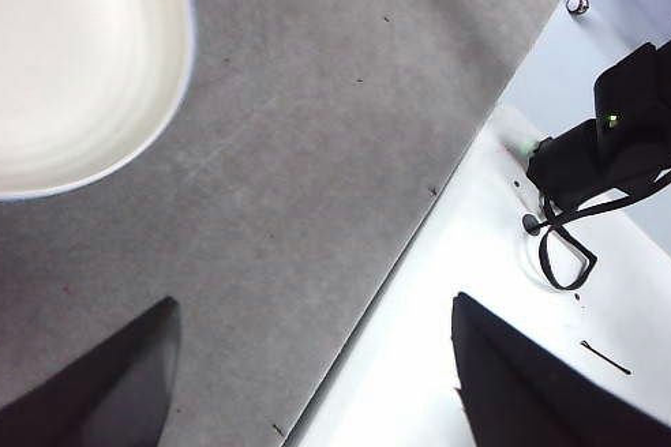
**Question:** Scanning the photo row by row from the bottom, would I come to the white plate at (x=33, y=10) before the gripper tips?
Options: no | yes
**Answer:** no

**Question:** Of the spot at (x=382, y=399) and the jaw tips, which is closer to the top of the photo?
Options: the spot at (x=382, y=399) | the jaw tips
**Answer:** the jaw tips

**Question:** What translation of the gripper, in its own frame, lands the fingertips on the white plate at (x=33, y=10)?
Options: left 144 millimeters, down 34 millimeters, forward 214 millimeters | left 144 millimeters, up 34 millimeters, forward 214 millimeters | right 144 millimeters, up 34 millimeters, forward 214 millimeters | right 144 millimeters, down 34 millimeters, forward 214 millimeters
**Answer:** left 144 millimeters, up 34 millimeters, forward 214 millimeters

